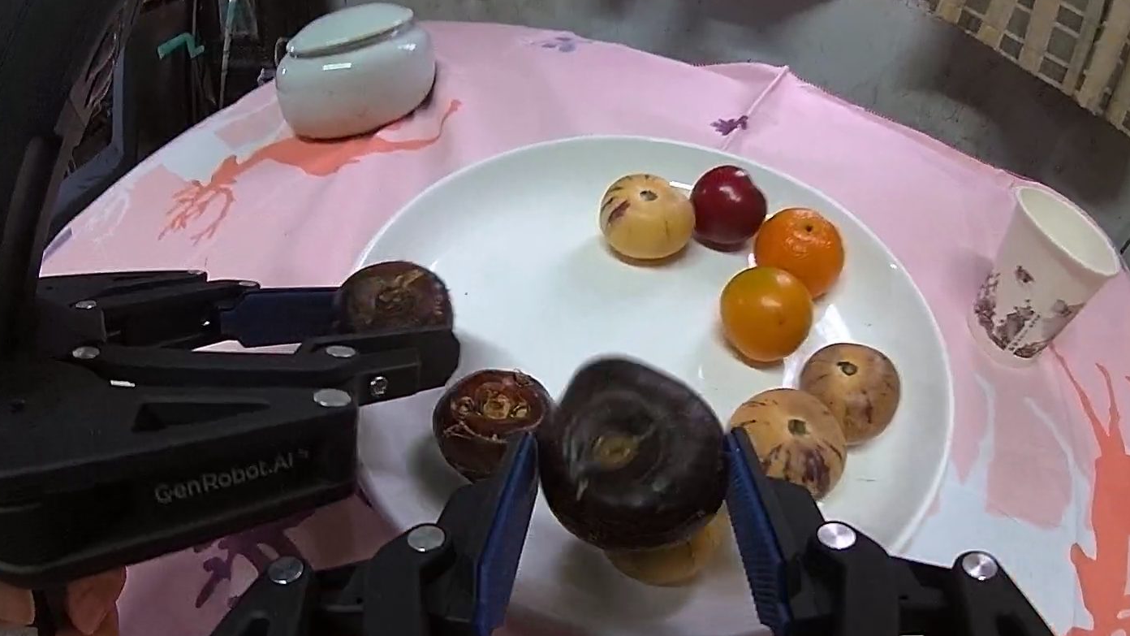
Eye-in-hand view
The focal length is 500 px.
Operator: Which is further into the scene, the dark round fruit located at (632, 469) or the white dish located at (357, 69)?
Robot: The white dish.
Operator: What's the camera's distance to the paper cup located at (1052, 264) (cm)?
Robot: 17.5 cm.
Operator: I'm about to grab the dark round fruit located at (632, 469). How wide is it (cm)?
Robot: 4.1 cm.
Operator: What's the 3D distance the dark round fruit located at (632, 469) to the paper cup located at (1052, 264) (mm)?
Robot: 220 mm.
